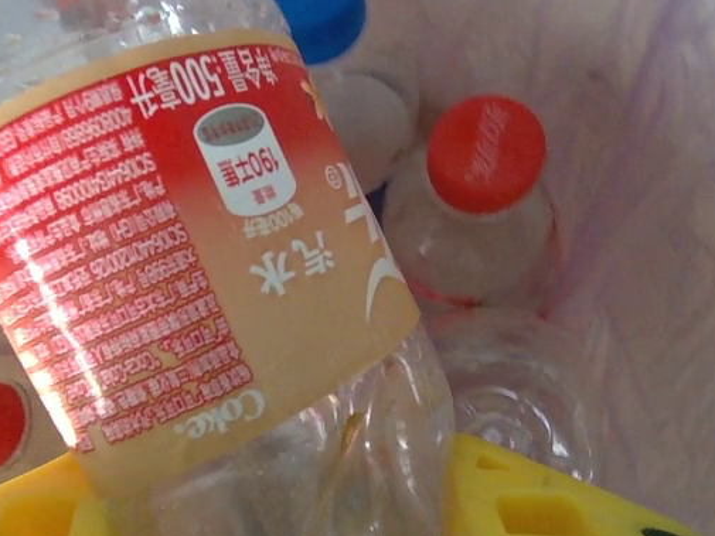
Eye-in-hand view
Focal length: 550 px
How far am I from the red-and-tan label located at (172, 246), measured at the fingertips (inches)?
Answer:
2.0
